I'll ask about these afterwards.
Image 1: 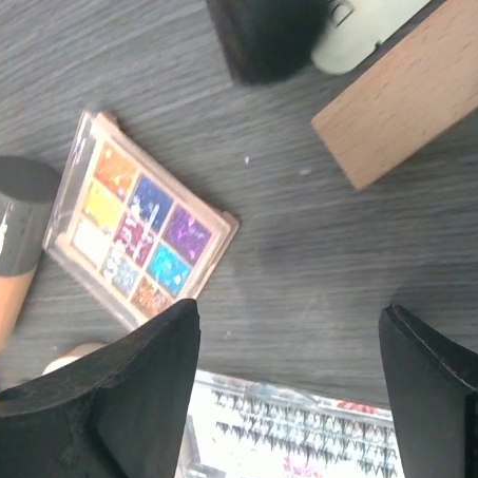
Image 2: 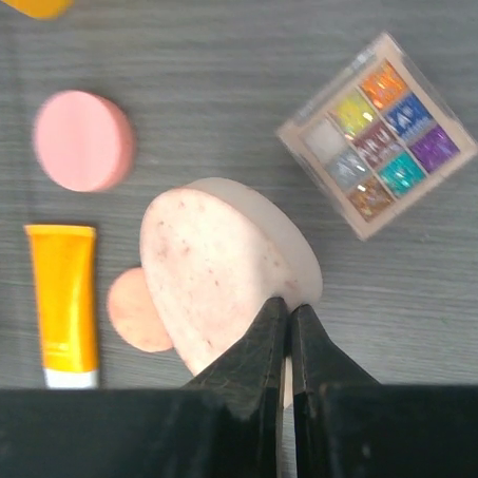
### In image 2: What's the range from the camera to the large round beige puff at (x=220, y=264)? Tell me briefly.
Looks like 6.0 inches.

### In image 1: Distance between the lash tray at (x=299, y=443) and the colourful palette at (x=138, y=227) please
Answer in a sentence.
That's roughly 4.3 inches.

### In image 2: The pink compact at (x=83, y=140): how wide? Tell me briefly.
Something like 2.3 inches.

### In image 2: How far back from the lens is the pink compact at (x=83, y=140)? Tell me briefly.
Looks like 9.9 inches.

